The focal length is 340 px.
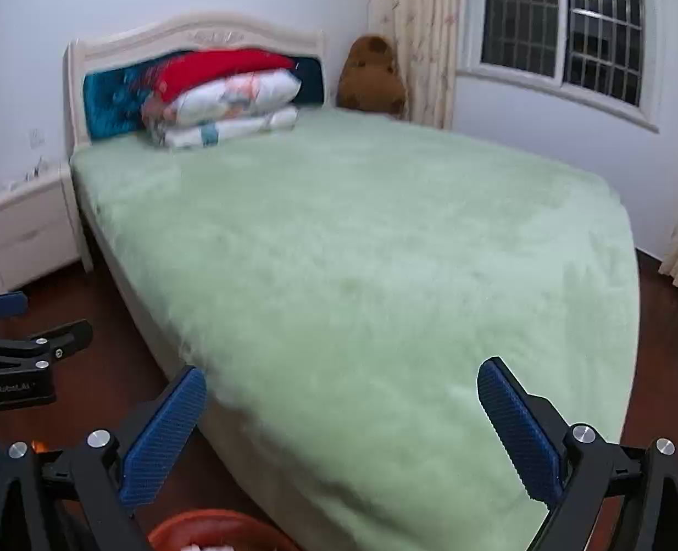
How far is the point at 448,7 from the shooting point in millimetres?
1762

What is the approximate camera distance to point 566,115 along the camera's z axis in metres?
1.686

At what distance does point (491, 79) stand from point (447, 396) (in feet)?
8.134

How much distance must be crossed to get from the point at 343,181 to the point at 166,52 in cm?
149.1

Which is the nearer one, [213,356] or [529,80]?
[213,356]

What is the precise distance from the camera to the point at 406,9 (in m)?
2.008

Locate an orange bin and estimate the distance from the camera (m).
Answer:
(174, 528), 0.318 m

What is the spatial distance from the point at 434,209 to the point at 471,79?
207.0 cm

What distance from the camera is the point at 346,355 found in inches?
12.06

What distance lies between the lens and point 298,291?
0.389 meters

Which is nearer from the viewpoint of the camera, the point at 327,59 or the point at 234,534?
the point at 234,534

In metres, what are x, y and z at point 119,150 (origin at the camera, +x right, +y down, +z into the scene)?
(-0.960, -0.544, 1.179)

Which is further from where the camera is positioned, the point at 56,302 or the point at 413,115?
the point at 413,115

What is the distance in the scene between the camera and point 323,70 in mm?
2191

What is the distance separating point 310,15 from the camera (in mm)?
1892

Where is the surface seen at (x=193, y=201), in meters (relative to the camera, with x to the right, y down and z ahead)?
(-0.304, -0.153, 0.649)

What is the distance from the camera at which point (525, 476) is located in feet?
0.236

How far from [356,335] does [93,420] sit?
86.6 centimetres
